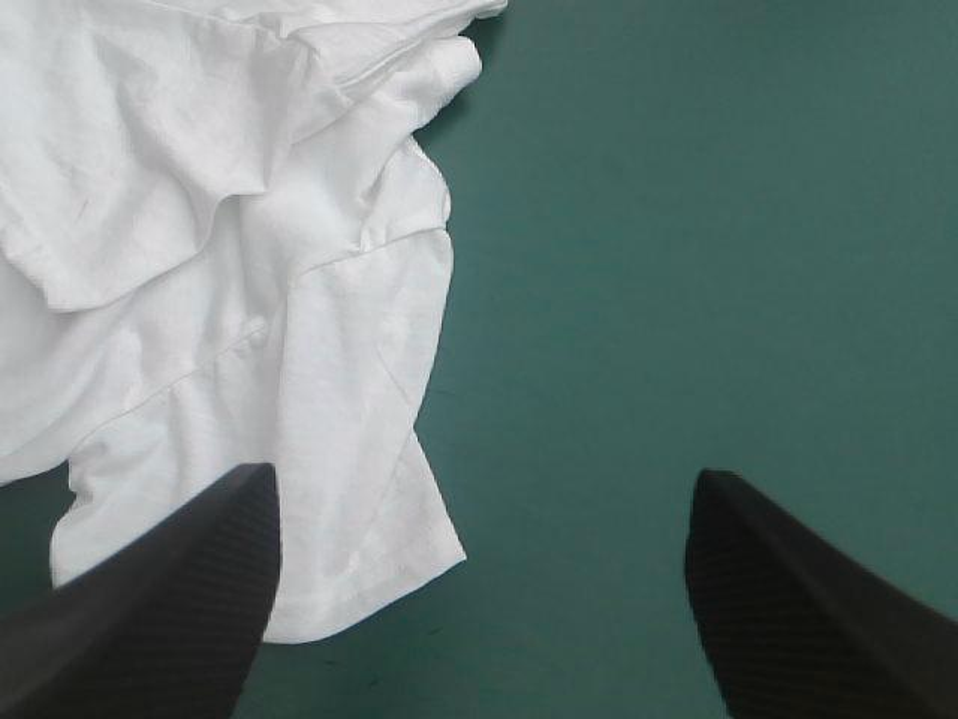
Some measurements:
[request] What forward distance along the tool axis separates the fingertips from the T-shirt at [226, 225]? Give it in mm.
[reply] About 249 millimeters
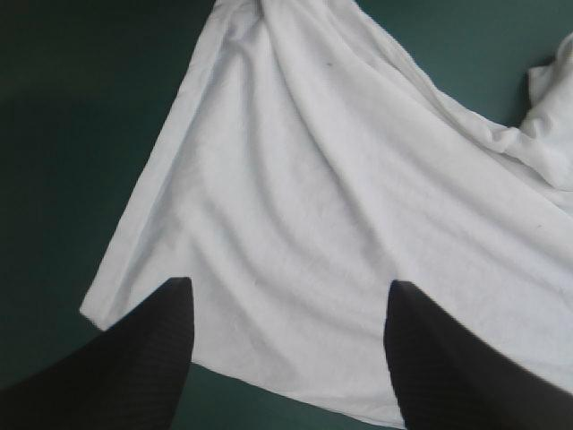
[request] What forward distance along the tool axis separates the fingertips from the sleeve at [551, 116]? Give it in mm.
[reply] About 275 millimeters
